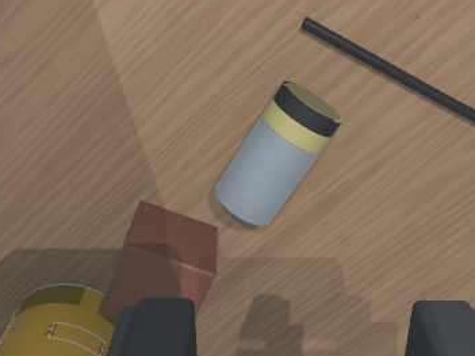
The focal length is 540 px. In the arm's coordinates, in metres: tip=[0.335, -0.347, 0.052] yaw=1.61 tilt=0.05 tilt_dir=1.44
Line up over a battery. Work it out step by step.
Battery: pixel (276, 153)
Where the gripper would land: (268, 152)
Offset right in the picture ≈ 0.002 m
Offset up in the picture ≈ 0.000 m
Picture right, in the arm's axes = (cos(yaw), sin(yaw)) = (cos(1.61), sin(1.61)) = (-0.039, 0.999)
Picture up, in the arm's axes = (-sin(yaw), cos(yaw)) = (-0.999, -0.039)
Move = offset right · picture right + offset up · picture up = 0.002 · (-0.039, 0.999) + 0.000 · (-0.999, -0.039) = (0.000, 0.002) m
Goal = tip + move = (0.335, -0.347) + (0.000, 0.002) = (0.335, -0.345) m
Distance to move = √(0.000² + 0.002²) = 0.002 m
Lined up before the move (within 0.02 m)? 0.002 < 0.02, so yes
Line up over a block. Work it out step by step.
Block: pixel (161, 260)
Where the gripper would land: (268, 152)
Offset right in the picture ≈ -0.039 m
Offset up in the picture ≈ -0.037 m
Picture right, in the arm's axes = (cos(yaw), sin(yaw)) = (cos(1.61), sin(1.61)) = (-0.039, 0.999)
Picture up, in the arm's axes = (-sin(yaw), cos(yaw)) = (-0.999, -0.039)
Move = offset right · picture right + offset up · picture up = -0.039 · (-0.039, 0.999) + (-0.037) · (-0.999, -0.039) = (0.038, -0.038) m
Goal = tip + move = (0.335, -0.347) + (0.038, -0.038) = (0.373, -0.385) m
Distance to move = √(0.038² + (-0.038)²) = 0.054 m
Lined up before the move (within 0.02 m)? 0.054 ≥ 0.02, so no
